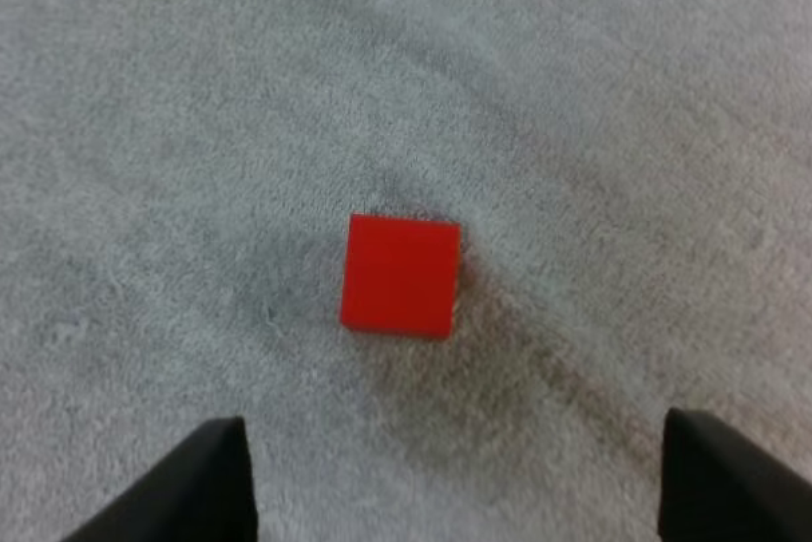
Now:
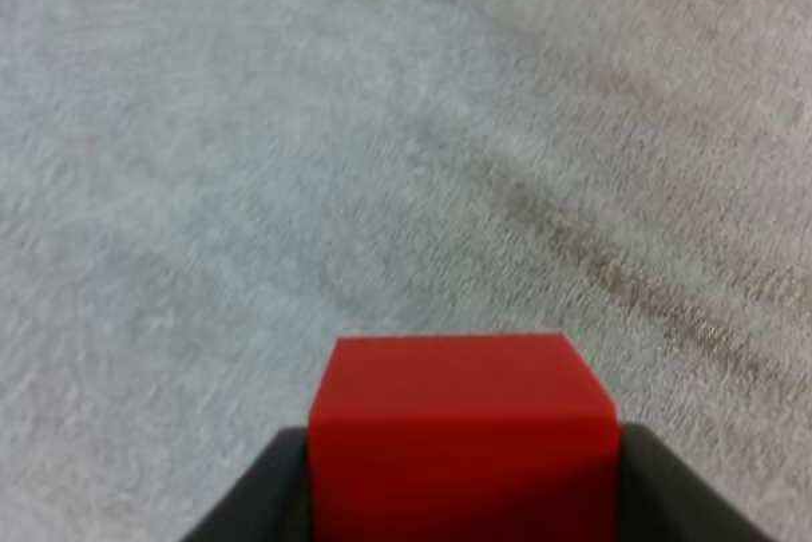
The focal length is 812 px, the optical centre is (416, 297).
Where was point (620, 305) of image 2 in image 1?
[556, 400]
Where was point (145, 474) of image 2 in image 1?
[17, 492]
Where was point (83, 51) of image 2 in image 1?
[60, 44]
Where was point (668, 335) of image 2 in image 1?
[601, 440]
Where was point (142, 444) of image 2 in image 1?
[22, 459]
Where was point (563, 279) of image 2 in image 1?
[504, 362]
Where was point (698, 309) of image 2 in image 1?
[635, 419]
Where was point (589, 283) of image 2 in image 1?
[529, 371]
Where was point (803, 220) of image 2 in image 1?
[750, 347]
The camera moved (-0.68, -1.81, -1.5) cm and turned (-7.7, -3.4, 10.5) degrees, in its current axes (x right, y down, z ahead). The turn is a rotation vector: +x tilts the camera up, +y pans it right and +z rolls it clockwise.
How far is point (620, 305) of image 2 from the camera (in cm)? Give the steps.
In image 1: (556, 400)
Lens distortion: small
Corrected for the turn = (556, 400) rotated by (7.7, 3.4, -10.5) degrees = (612, 260)
Parallax in y = 260 - 305 = -45 px
Pixels from centre = 260 - 297 = -37 px
Depth = (focal length * move down - pixels from centre * move ahead) / parallax = (812 * (-1.81) - (-37) * (-1.5)) / (-45) = (-1469.72 - 55.5) / (-45) = -1525.22 / (-45) = 33.9 cm
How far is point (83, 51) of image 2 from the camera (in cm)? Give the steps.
In image 1: (60, 44)
Lens distortion: small
Corrected for the turn = (60, 44) rotated by (7.7, 3.4, -10.5) degrees = (50, -5)
Parallax in y = -5 - 51 = -56 px
Pixels from centre = -5 - 297 = -302 px
Depth = (focal length * move down - pixels from centre * move ahead) / parallax = (812 * (-1.81) - (-302) * (-1.5)) / (-56) = (-1469.72 - 453) / (-56) = -1922.72 / (-56) = 34.3 cm
